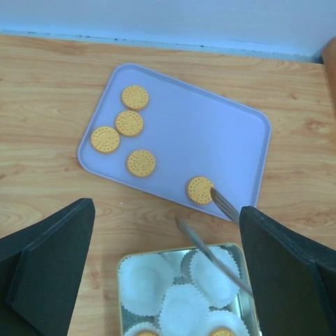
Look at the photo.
1. I want to know the distance between the gripper fingertips and the lone cookie located at (199, 190). Roughly is fine.
35 cm.
